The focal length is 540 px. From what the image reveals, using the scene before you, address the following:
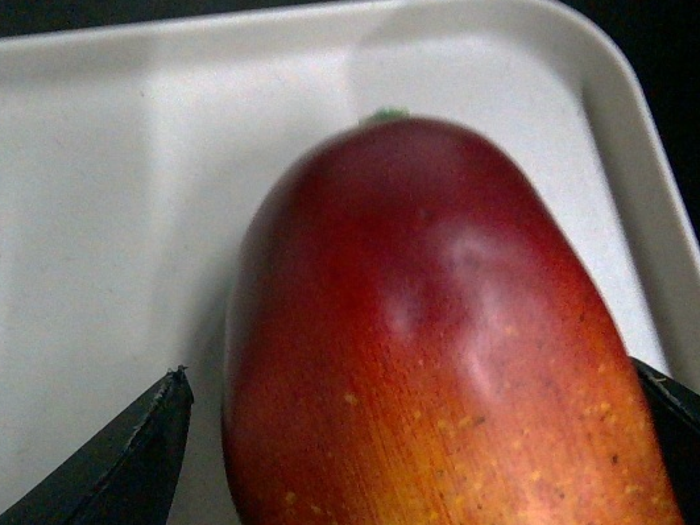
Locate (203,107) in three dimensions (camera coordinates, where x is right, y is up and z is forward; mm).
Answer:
(-37, 39, 133)

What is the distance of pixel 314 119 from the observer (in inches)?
5.21

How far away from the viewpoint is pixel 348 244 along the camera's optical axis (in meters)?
0.072

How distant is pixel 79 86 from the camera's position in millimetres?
131

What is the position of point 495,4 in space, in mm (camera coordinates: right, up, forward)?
(37, 66, 133)

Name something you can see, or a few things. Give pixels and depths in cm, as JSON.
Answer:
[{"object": "dark red mango", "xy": [447, 366], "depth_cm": 6.5}]

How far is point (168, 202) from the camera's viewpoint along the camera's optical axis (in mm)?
126

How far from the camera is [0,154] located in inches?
5.02

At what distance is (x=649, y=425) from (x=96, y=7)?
0.154 metres

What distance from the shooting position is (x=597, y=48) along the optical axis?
0.129 meters

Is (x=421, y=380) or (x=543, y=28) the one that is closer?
(x=421, y=380)

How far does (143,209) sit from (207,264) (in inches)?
0.83

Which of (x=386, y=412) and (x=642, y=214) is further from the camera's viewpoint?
(x=642, y=214)

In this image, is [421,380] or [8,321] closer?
[421,380]

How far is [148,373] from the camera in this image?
0.109 metres

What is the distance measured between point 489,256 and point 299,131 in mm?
75

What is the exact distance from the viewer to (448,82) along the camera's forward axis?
0.443ft

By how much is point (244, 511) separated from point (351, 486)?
0.072 ft
